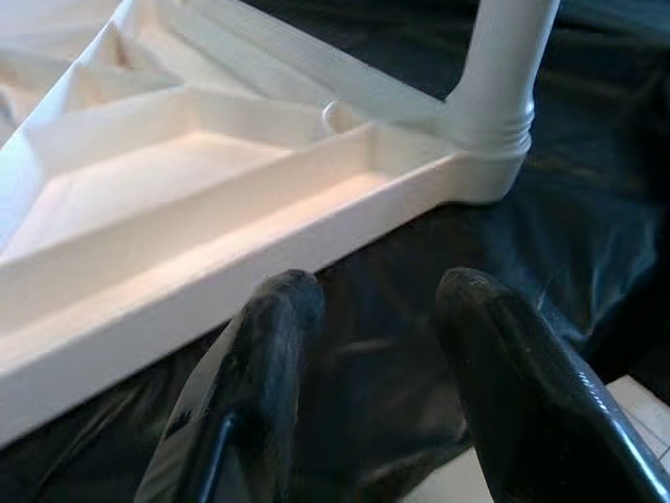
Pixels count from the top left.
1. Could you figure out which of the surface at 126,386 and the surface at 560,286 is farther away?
the surface at 560,286
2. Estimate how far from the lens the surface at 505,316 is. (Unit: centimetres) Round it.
7 cm
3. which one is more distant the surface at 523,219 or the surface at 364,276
the surface at 523,219
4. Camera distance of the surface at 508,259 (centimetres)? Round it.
21 cm
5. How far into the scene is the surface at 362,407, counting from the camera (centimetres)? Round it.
16 cm
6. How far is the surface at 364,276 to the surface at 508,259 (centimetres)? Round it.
7 cm
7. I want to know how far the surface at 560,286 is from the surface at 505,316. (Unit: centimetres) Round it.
15 cm
